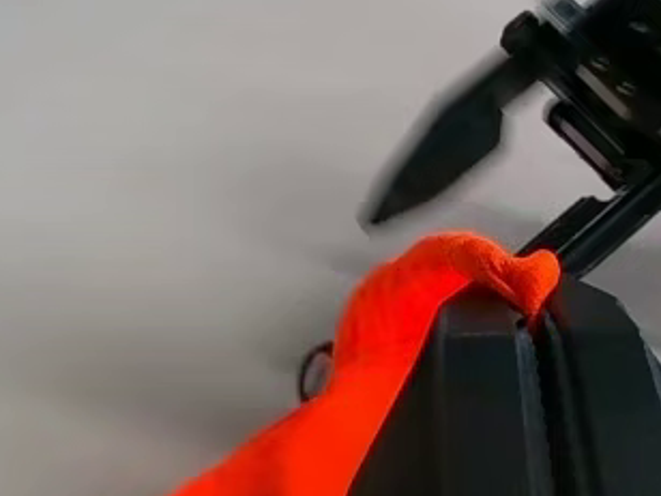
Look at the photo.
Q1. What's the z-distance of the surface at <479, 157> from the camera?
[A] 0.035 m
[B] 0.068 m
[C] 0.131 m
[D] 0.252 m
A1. [D] 0.252 m

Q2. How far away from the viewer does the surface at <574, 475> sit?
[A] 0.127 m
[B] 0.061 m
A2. [B] 0.061 m

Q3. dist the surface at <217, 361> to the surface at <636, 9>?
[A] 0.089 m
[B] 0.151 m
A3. [B] 0.151 m

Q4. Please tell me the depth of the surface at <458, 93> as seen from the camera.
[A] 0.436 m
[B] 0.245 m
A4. [B] 0.245 m

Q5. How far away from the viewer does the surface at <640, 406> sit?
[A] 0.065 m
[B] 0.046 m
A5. [A] 0.065 m

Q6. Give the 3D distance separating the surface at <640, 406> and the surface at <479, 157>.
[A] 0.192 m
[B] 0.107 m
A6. [A] 0.192 m

